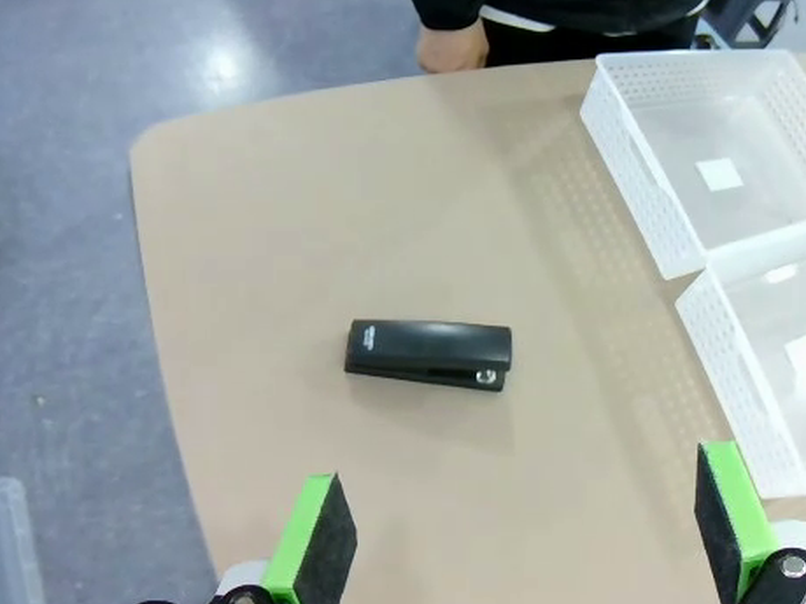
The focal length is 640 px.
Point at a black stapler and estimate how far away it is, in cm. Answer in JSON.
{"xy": [424, 352], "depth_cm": 42.7}
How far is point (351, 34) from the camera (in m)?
1.780
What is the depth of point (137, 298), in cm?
131.8
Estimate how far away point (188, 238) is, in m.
0.466
